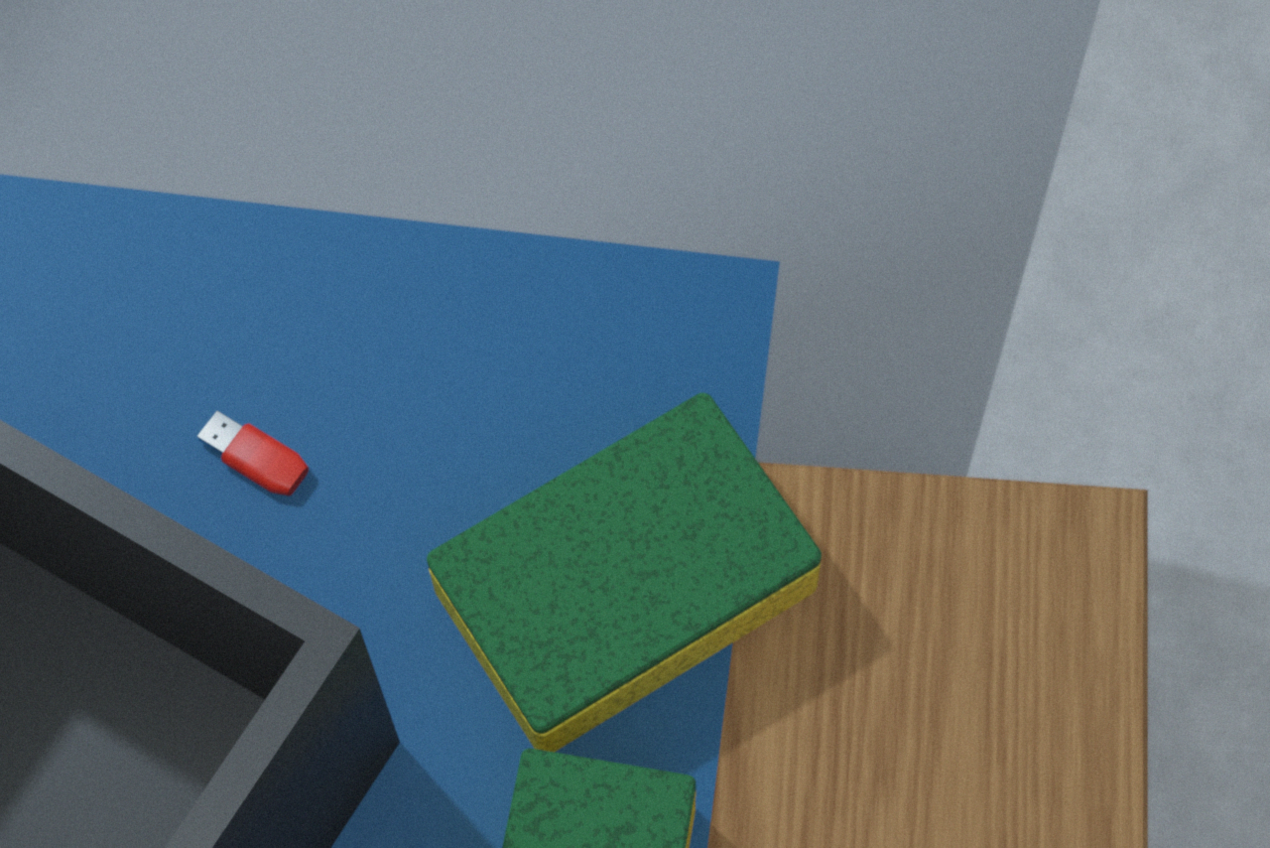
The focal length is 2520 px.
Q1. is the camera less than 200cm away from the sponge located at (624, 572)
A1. yes

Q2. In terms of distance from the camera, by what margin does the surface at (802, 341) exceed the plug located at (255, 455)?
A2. 67.7cm

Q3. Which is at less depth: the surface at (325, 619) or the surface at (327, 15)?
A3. the surface at (325, 619)

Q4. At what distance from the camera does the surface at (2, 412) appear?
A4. 90.7cm

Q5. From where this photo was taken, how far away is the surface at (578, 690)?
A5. 82.7cm

